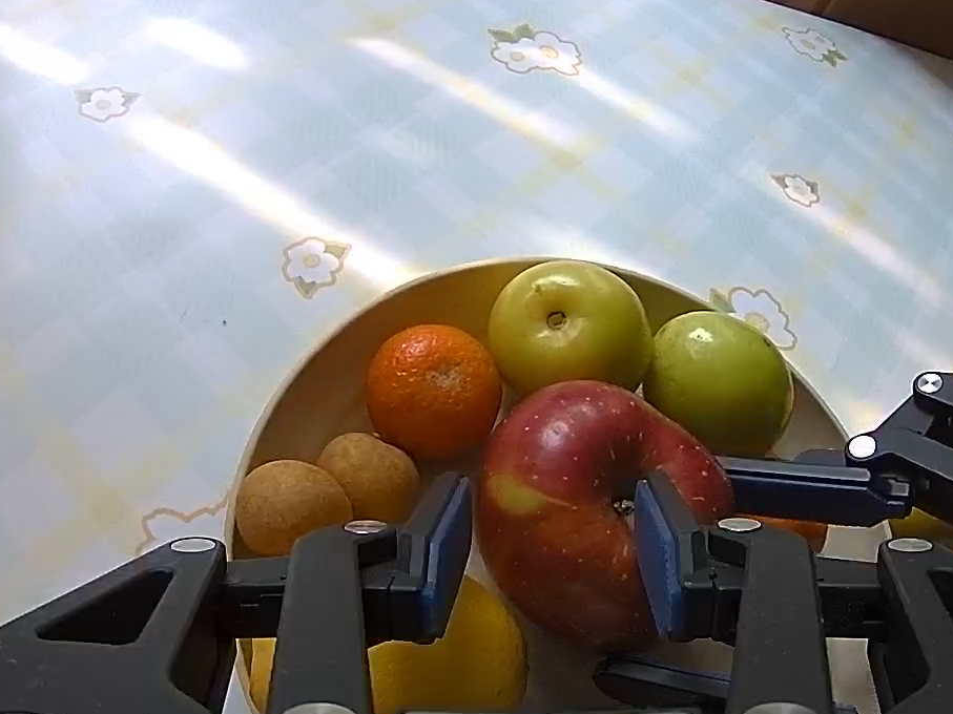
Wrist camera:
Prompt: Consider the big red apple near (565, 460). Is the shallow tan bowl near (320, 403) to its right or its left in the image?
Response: left

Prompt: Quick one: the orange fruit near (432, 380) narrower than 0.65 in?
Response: no

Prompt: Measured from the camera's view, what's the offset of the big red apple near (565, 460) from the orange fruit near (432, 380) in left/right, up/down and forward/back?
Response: right 1.3 in, down 0.5 in and back 1.7 in

